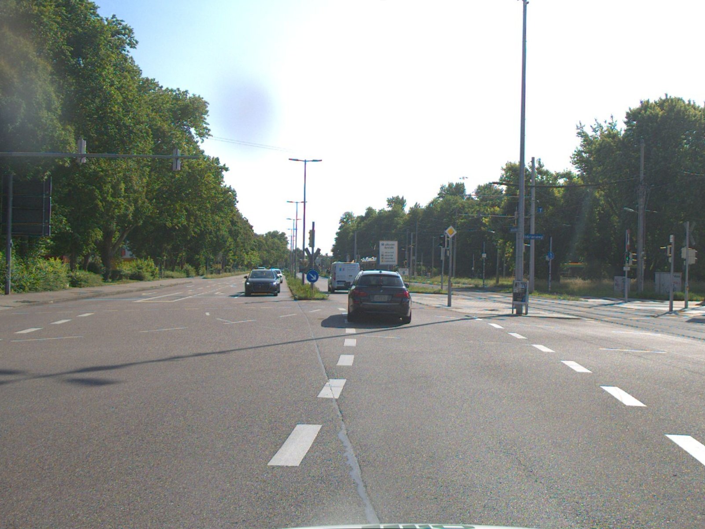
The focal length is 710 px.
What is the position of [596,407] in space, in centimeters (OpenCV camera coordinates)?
(290, 162, 837)

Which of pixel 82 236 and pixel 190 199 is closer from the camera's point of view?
pixel 82 236

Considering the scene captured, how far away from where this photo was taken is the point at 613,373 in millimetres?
11469

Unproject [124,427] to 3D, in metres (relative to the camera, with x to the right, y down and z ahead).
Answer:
(-2.24, 1.52, 7.08)

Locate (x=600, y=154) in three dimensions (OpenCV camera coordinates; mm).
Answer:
(25894, -10929, 73347)

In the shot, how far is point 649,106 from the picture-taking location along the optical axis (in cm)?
7326

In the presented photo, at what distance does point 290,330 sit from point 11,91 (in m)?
18.2

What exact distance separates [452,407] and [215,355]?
5874 mm

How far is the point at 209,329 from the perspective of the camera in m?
18.4

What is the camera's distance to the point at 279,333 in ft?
57.1

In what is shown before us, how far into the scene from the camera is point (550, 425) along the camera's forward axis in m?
7.39

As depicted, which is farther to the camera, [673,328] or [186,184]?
[186,184]

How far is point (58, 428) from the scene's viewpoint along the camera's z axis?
22.9 ft

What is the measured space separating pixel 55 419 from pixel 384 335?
1075cm

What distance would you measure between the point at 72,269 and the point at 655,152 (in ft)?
174

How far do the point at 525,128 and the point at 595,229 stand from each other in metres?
49.8

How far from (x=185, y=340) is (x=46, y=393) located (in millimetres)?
6672

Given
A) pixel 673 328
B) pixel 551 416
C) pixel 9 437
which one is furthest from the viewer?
pixel 673 328

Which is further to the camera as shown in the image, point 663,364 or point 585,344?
point 585,344

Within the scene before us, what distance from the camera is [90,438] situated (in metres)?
6.58

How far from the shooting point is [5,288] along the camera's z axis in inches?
1367

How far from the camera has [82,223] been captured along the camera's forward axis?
167ft

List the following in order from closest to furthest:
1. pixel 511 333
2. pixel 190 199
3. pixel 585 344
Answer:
1. pixel 585 344
2. pixel 511 333
3. pixel 190 199
